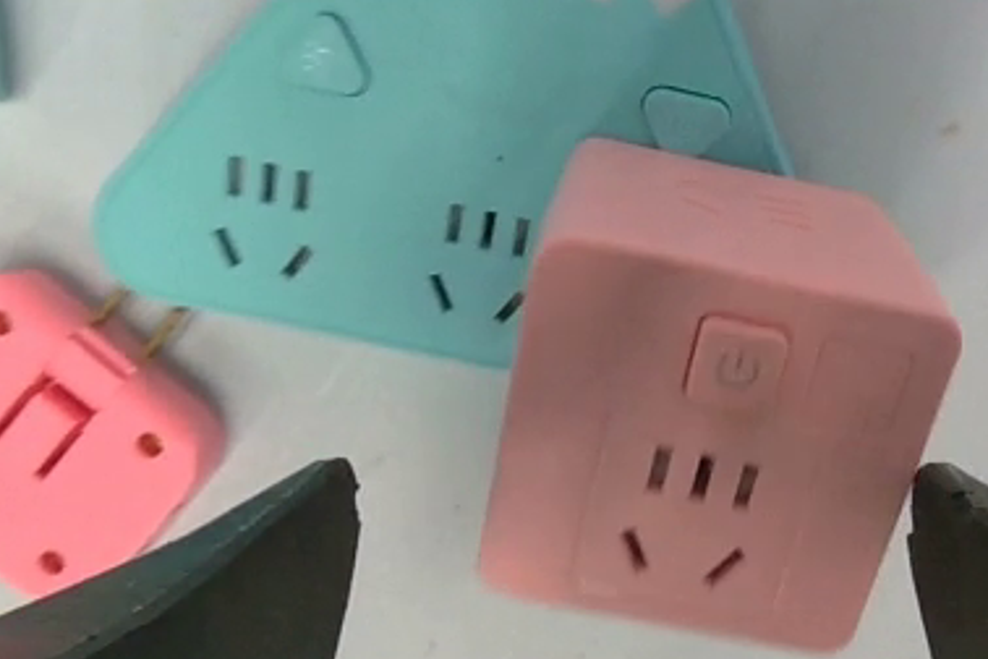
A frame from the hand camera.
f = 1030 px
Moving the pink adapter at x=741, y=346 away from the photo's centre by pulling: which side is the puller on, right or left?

Right

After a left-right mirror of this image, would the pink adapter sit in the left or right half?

Left

